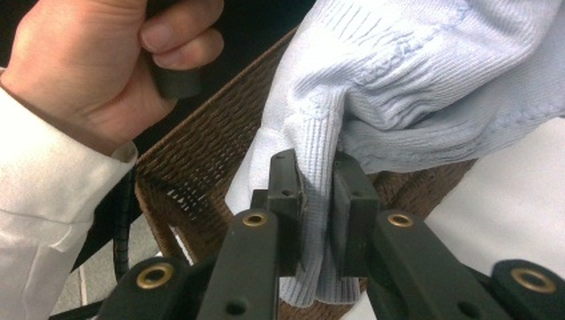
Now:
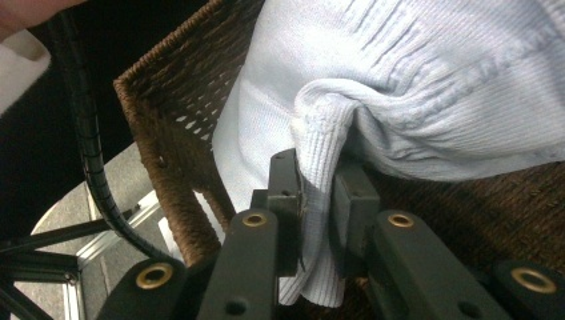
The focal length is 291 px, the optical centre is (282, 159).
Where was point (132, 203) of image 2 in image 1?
hidden
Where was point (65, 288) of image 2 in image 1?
out of view
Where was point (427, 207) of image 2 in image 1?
hidden
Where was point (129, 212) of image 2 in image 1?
hidden
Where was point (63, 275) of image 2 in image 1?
out of view
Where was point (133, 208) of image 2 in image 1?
hidden
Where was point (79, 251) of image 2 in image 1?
out of view
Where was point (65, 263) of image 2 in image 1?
out of view
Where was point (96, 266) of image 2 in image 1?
out of view
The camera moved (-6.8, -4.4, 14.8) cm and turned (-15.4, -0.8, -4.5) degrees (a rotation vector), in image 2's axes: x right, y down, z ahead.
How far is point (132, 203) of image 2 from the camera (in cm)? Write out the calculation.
In image 1: hidden, so can't triangulate
Depth by eye ≈ 120.0 cm
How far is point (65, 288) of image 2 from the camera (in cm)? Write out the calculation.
In image 1: out of view, so can't triangulate
Depth by eye ≈ 113.3 cm
